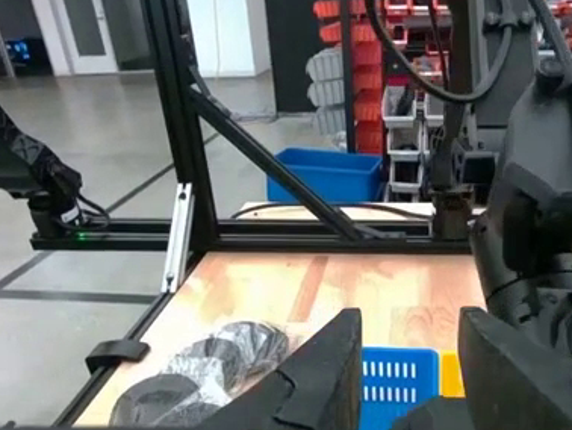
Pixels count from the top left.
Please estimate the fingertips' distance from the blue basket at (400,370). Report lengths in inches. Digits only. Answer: 13.2
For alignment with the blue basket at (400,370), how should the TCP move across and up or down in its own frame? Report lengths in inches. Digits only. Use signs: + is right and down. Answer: 0.9, 7.8
